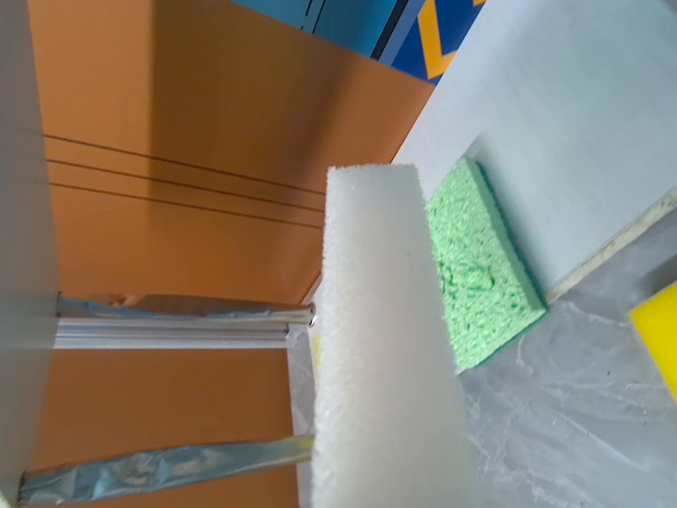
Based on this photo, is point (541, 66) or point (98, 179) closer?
point (541, 66)

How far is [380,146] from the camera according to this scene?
0.548 metres

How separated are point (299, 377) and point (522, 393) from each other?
1.749 ft

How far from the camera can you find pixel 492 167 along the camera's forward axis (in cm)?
26.9

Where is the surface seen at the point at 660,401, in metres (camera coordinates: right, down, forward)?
(0.187, 0.080, 0.211)

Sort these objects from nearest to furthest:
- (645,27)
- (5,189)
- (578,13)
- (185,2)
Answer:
(645,27) → (578,13) → (5,189) → (185,2)

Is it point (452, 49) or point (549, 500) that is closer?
point (549, 500)

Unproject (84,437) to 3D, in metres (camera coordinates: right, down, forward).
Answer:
(-0.406, 0.283, 0.713)

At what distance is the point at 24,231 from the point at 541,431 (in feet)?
1.254

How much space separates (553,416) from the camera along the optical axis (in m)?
0.275

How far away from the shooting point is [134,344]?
81.5cm

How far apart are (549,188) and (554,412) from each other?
0.154 m

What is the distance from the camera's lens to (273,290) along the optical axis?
2.648 ft

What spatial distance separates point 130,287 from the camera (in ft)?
2.410

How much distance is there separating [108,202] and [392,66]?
0.395 m

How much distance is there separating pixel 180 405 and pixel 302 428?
0.233m

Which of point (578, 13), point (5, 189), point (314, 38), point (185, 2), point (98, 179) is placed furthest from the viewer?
point (98, 179)

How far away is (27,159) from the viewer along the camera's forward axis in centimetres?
30.0

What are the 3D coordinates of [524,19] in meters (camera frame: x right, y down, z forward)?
(0.121, -0.141, 0.257)

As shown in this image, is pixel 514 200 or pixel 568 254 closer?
pixel 568 254

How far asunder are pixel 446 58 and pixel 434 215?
0.241 meters

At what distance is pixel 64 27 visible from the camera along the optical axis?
1.320 feet

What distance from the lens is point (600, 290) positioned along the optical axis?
0.252m
